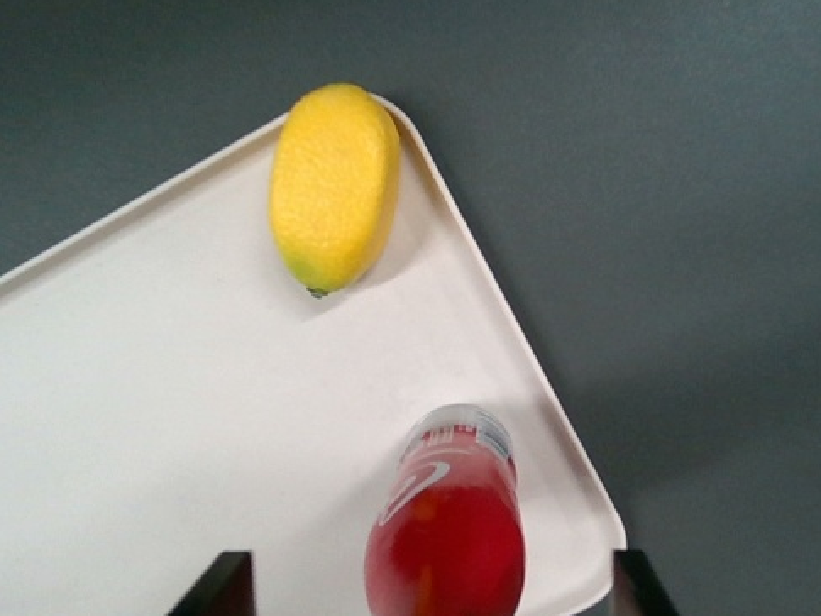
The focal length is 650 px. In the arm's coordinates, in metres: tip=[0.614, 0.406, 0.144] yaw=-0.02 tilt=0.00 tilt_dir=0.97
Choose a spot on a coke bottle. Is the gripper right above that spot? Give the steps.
Coke bottle: at (444, 547)
Where the gripper would land: (427, 551)
Error right in the image ≈ 0.004 m
Error up in the image ≈ -0.001 m
Image right, in the arm's axes = (cos(yaw), sin(yaw)) = (cos(-0.02), sin(-0.02)) = (1.000, -0.020)
Image up, in the arm's axes = (-sin(yaw), cos(yaw)) = (0.020, 1.000)
Move = error right × image right + error up × image up = 0.004 × (1.000, -0.020) + (-0.001) × (0.020, 1.000) = (0.004, -0.001) m
Goal = tip + move = (0.614, 0.406) + (0.004, -0.001) = (0.618, 0.405) m
Length of the move = √(0.004² + (-0.001)²) = 0.004 m
Lined up (within 0.02 m)? 0.004 < 0.02, so yes
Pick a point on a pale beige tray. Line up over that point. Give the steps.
Pale beige tray: at (122, 412)
Where the gripper would land: (427, 551)
Error right in the image ≈ -0.150 m
Error up in the image ≈ 0.006 m
Image right, in the arm's axes = (cos(yaw), sin(yaw)) = (cos(-0.02), sin(-0.02)) = (1.000, -0.020)
Image up, in the arm's axes = (-sin(yaw), cos(yaw)) = (0.020, 1.000)
Move = error right × image right + error up × image up = -0.150 × (1.000, -0.020) + 0.006 × (0.020, 1.000) = (-0.150, 0.009) m
Goal = tip + move = (0.614, 0.406) + (-0.150, 0.009) = (0.464, 0.415) m
Length of the move = √((-0.150)² + 0.009²) = 0.150 m
Lined up already (within 0.02 m)? 0.150 ≥ 0.02, so no
